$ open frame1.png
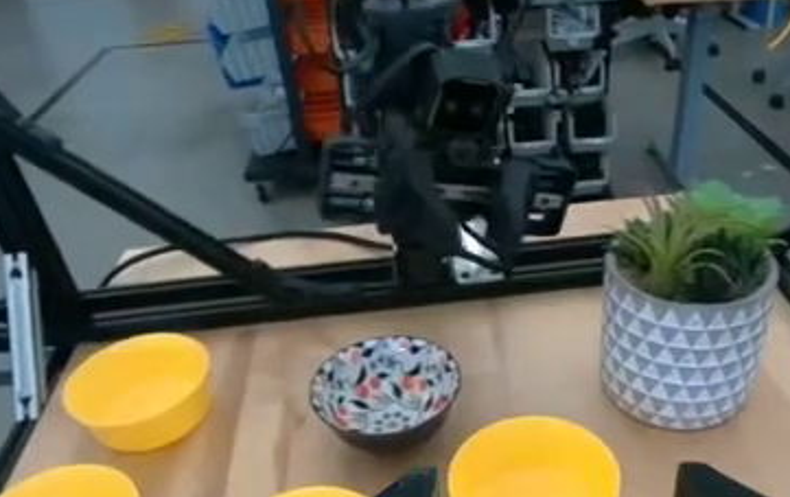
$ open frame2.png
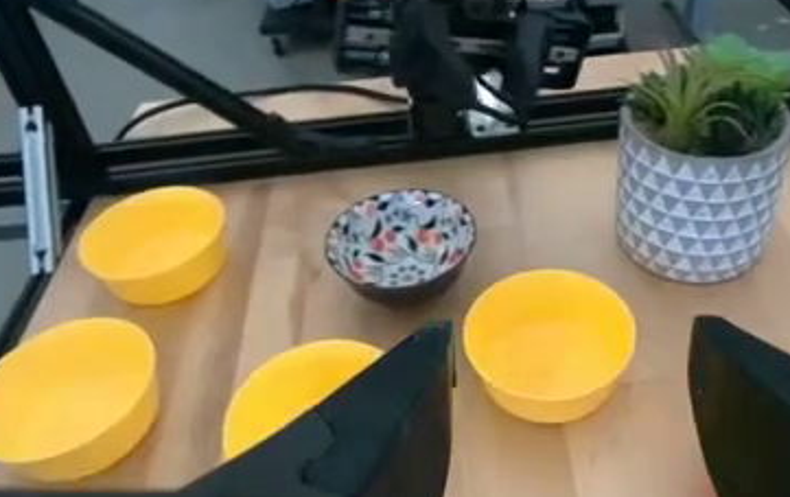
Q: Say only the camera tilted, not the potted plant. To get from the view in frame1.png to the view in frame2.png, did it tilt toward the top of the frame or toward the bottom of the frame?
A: toward the bottom of the frame
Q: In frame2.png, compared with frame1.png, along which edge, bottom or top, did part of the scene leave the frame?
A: top
